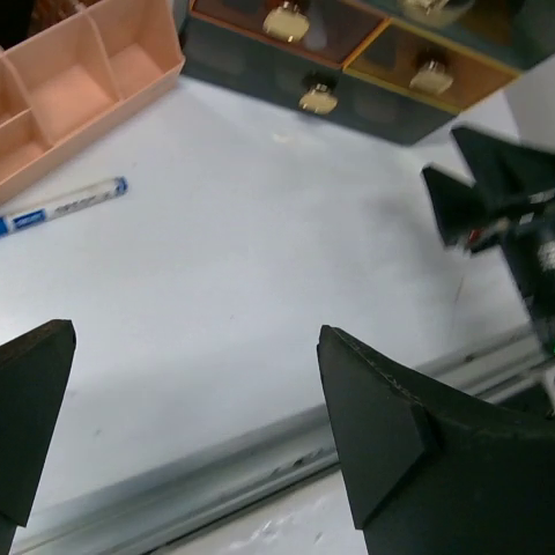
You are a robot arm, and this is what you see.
<question>If the photo were rotated 180 degrees, which side of the marker at (x=108, y=190) would the small gold drawer knob at (x=318, y=101) be on, left or right?</question>
<answer>left</answer>
<question>In image pixel coordinates, with x growing rightward, does the marker at (x=108, y=190) have a smaller x value than the small gold drawer knob at (x=318, y=101)?</question>
<answer>yes</answer>
<question>If the image is revealed gradually from the bottom up, which of the marker at (x=108, y=190) or the small gold drawer knob at (x=318, y=101) appears first?</question>
<answer>the marker</answer>
<question>Which of the marker at (x=108, y=190) or the small gold drawer knob at (x=318, y=101) would a wiper moving upward from the image's bottom border reach sooner?</question>
<answer>the marker</answer>
